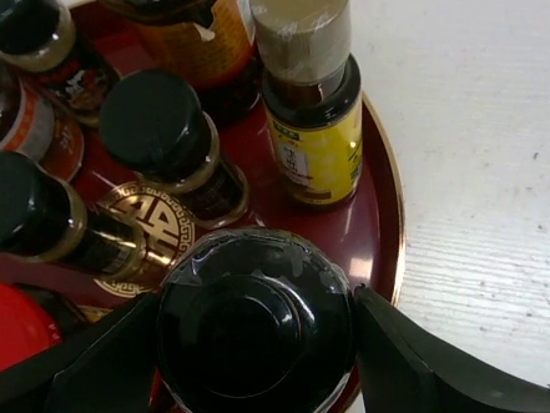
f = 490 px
Operator: At what distance from the camera does the yellow bottle at 314,141 appear? (Unit: cm)
Robot: 18.6 cm.
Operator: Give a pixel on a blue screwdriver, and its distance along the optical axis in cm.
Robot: I can't answer that: there isn't a blue screwdriver in the photo.
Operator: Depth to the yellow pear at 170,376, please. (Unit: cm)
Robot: I can't see the yellow pear here.
Operator: Is the black-capped bottle at 252,347 or is the spot at pixel 51,322 the farther one from the camera?
Robot: The spot at pixel 51,322 sits farther back.
